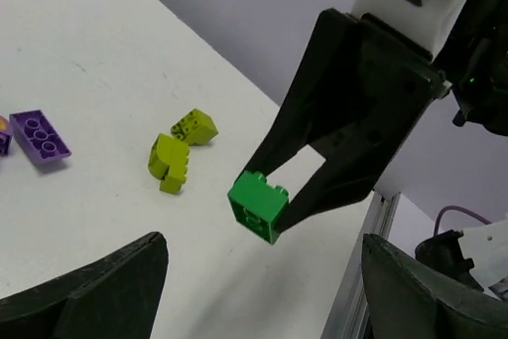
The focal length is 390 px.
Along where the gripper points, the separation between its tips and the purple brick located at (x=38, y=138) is 21.6 centimetres.
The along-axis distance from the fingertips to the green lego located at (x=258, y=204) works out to 5.9 centimetres.
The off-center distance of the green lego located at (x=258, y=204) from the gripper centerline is 0.6 centimetres left.
